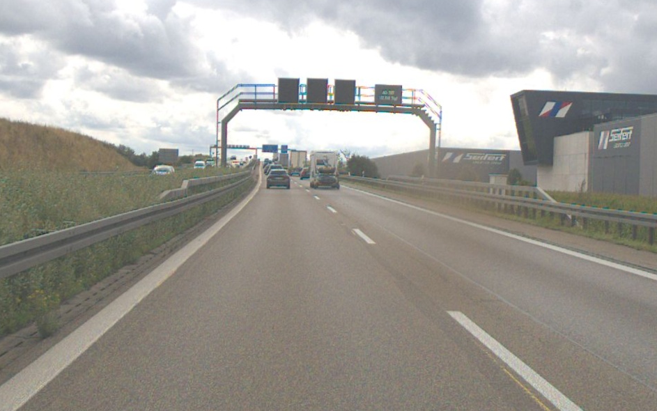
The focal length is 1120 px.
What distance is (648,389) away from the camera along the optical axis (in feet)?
27.3

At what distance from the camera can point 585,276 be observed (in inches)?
692

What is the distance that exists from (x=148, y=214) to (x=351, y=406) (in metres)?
13.5

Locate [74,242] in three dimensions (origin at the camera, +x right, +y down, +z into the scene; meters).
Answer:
(-3.13, 0.44, 13.90)

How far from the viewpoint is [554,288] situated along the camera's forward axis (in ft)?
50.9

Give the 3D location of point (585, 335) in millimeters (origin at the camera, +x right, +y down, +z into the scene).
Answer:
(2513, 1212, 11079)

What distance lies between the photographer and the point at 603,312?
1305 centimetres

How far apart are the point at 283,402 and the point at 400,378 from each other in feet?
4.28

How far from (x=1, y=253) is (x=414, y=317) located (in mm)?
4534

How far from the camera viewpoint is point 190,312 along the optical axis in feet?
40.7

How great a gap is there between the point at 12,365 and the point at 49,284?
3.67 metres

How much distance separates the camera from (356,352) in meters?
9.87

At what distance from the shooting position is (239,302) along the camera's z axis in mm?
13454

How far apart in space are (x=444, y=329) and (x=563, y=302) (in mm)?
3115

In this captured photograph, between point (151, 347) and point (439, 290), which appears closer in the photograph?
point (151, 347)

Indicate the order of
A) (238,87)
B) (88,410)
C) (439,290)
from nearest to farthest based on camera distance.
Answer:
(88,410) → (439,290) → (238,87)

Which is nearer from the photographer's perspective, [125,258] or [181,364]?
[181,364]

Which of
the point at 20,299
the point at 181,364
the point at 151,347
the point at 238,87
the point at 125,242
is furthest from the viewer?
the point at 238,87

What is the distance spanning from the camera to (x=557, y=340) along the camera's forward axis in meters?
10.6

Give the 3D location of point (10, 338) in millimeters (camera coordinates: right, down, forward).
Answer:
(-2949, 1176, 10441)

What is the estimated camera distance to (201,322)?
1160cm

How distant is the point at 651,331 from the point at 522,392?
376cm

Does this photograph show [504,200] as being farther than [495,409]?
Yes
